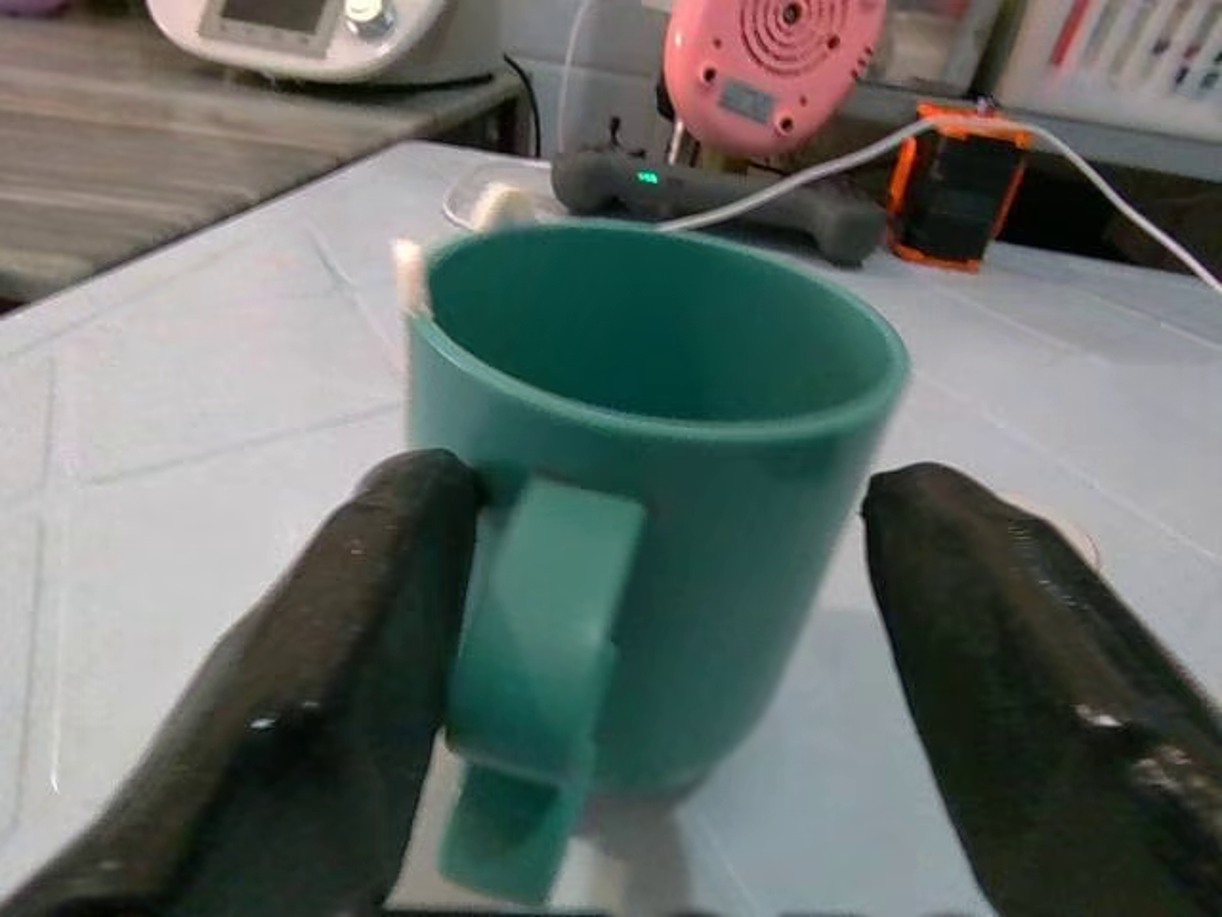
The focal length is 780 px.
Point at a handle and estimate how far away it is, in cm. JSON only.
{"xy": [537, 654], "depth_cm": 7.8}
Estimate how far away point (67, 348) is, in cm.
27.9
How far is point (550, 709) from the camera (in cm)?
7.7
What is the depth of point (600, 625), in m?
0.08
